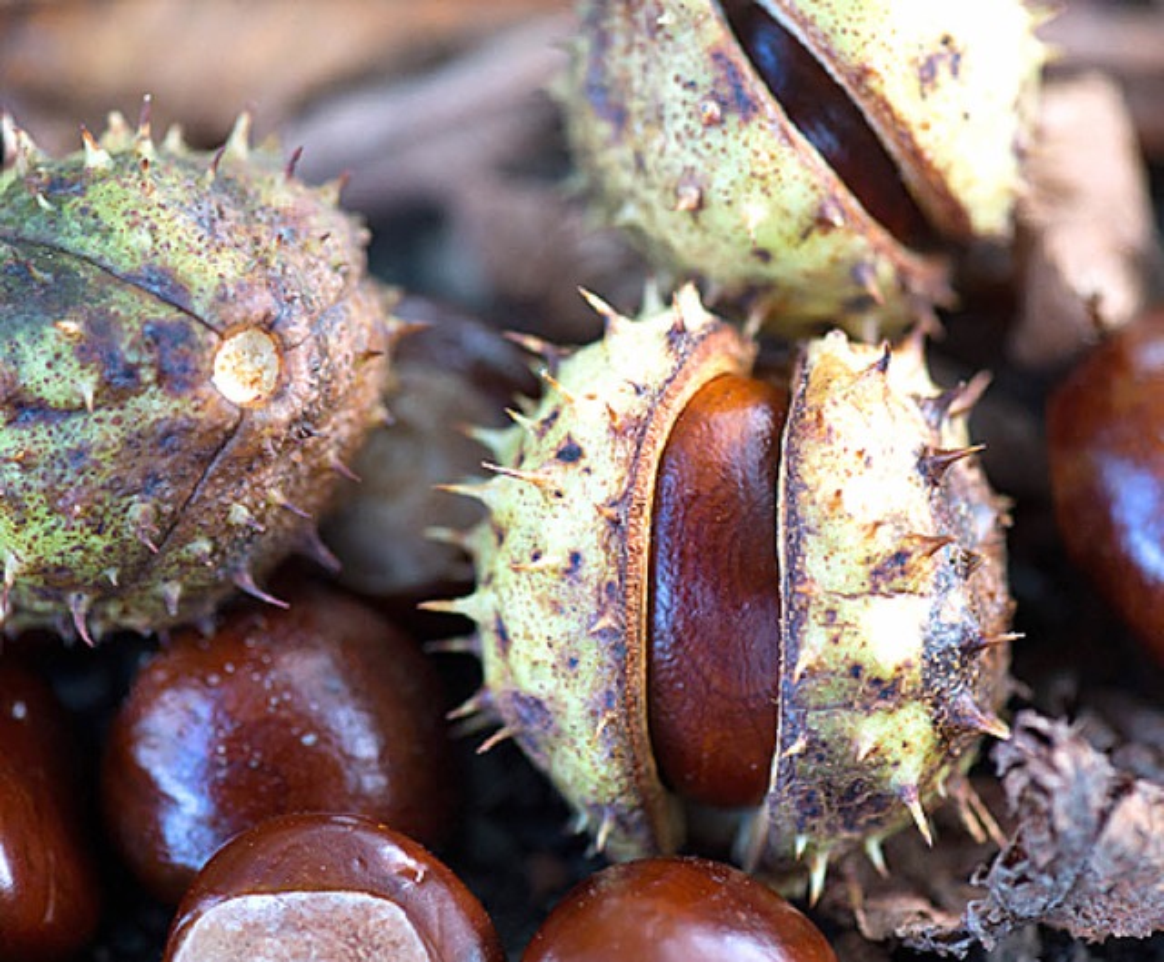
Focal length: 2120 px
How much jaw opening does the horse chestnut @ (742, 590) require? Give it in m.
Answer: 0.047
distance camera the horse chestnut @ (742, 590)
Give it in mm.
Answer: 174
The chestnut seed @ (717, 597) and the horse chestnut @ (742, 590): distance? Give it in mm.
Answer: 2
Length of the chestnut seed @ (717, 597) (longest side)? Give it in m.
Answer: 0.036
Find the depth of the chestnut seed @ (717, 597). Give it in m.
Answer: 0.175
